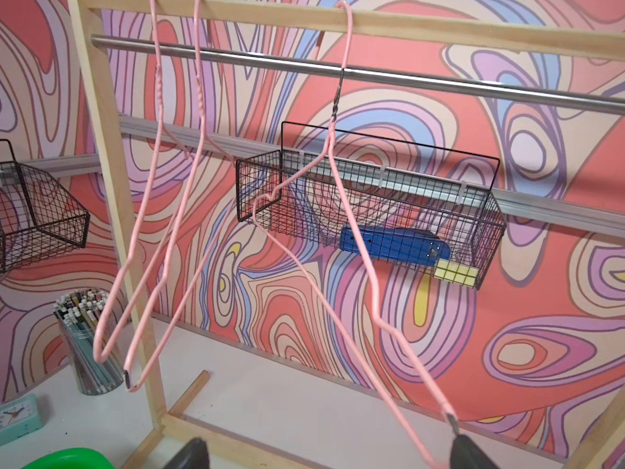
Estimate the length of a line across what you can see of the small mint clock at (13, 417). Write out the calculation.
Physical size ≈ 6.5 cm
Edge pixels: (8, 403), (22, 436)
Size in the image = √((22 − 8)² + (436 − 403)²) = 36 px
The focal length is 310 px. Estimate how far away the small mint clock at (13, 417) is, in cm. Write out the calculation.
Depth = focal length × physical size ÷ size in the image = 310 × 6.5 ÷ 36 = 56.0 cm
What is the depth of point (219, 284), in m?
0.78
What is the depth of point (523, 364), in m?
0.62
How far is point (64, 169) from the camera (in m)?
0.62
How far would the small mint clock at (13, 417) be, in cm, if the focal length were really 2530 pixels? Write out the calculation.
Depth = focal length × physical size ÷ size in the image = 2530 × 6.5 ÷ 36 = 456.8 cm
